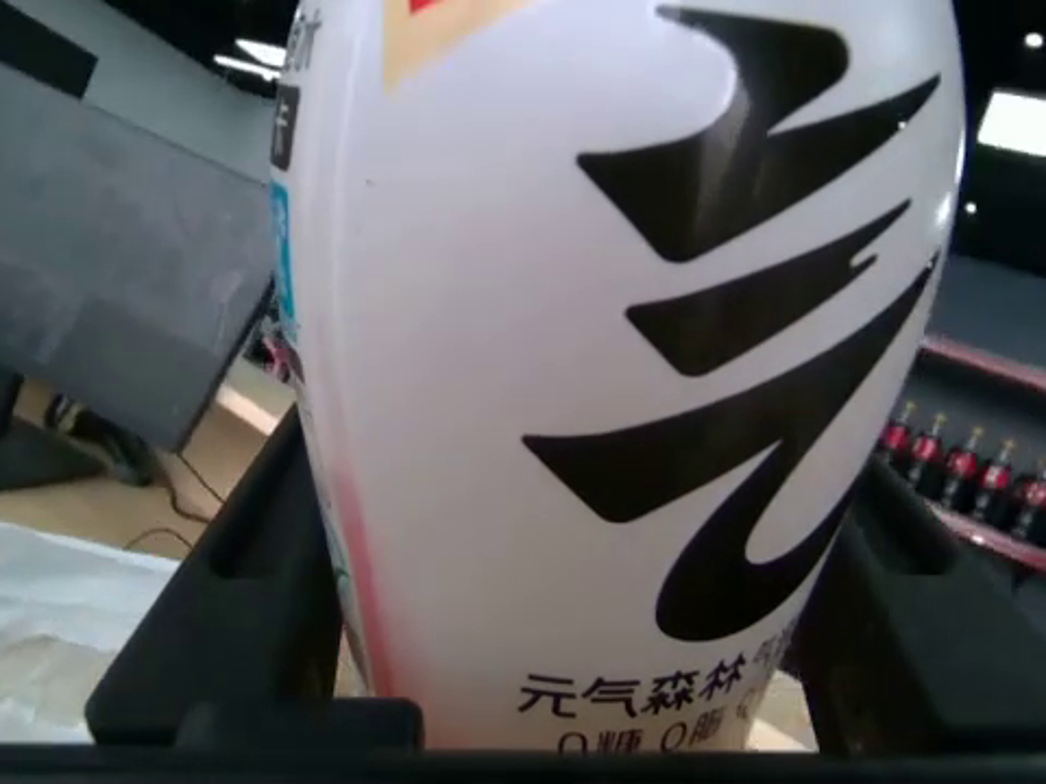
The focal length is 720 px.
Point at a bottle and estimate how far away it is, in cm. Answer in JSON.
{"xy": [613, 373], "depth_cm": 5.9}
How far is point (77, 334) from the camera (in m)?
0.72
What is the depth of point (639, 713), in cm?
7.7
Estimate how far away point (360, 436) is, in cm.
6.5
